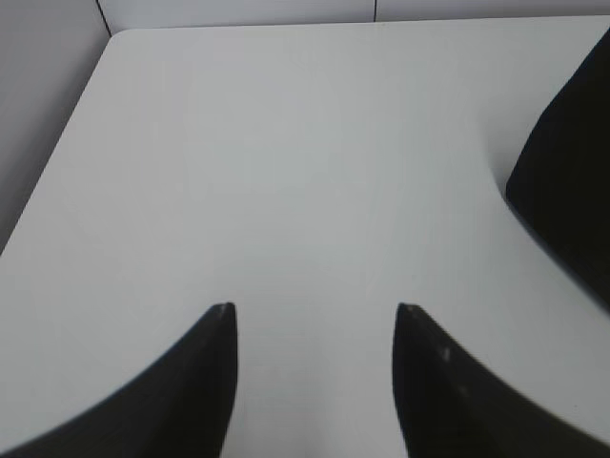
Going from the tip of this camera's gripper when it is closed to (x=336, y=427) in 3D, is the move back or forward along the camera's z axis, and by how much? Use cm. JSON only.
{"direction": "forward", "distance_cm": 21.5}

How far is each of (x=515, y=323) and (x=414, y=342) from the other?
32.3 cm

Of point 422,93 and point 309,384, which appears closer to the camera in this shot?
point 309,384

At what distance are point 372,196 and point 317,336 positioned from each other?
6.40 inches

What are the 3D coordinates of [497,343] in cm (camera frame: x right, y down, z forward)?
(15.1, 10.2, 37.1)

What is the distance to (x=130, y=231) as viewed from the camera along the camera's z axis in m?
0.457

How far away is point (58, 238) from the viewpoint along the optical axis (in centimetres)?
45.5

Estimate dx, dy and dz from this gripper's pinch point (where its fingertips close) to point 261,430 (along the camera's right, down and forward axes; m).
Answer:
(-0.034, 0.119, 0.215)

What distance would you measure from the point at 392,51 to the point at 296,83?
0.480 ft

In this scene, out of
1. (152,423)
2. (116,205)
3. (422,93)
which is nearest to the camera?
(152,423)

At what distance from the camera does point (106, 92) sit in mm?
607

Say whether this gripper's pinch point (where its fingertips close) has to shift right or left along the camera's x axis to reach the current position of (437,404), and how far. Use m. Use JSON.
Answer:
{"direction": "right", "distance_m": 0.021}

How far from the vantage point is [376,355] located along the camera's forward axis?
367 millimetres

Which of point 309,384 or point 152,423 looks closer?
point 152,423

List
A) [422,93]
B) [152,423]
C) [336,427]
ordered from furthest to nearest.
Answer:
[422,93], [336,427], [152,423]

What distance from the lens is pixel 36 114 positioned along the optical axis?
548 mm

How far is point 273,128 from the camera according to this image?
0.551m

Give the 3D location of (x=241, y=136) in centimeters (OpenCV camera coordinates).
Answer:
(-7.4, -8.9, 54.3)

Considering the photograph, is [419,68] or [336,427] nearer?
[336,427]

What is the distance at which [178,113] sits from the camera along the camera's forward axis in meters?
0.574

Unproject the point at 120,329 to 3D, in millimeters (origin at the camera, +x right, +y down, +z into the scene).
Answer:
(-152, 96, 390)

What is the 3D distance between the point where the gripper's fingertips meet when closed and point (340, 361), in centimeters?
25.9

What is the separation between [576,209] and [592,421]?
157 mm

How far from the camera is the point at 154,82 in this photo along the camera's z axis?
2.025ft

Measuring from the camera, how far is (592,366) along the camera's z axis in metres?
0.357

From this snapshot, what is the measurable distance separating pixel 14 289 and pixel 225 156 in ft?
0.779

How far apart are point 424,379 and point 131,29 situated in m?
0.742
